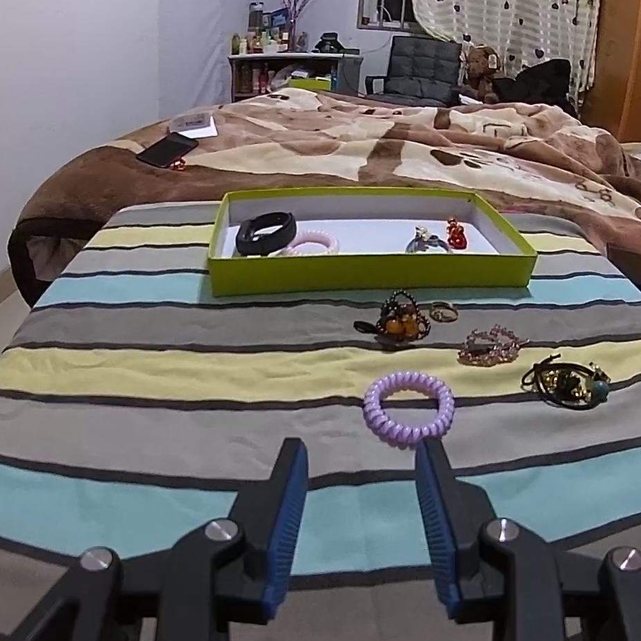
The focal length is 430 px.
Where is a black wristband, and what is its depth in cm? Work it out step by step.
Position in the image: (248, 244)
Opposite edges: (235, 245), (295, 223)
Apparent span = sqrt((295 - 235)^2 + (245 - 223)^2) = 64 px
Real span ≈ 5.7 cm
Distance from the camera = focal length * real span / apparent span = 430 * 5.7 / 64 = 38.3 cm
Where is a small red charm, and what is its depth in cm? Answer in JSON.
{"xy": [455, 232], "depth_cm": 41.1}
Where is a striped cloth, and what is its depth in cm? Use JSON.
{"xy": [136, 397], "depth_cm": 22.6}
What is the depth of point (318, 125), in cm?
104.6
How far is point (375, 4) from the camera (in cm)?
213.2
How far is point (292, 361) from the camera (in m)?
0.264
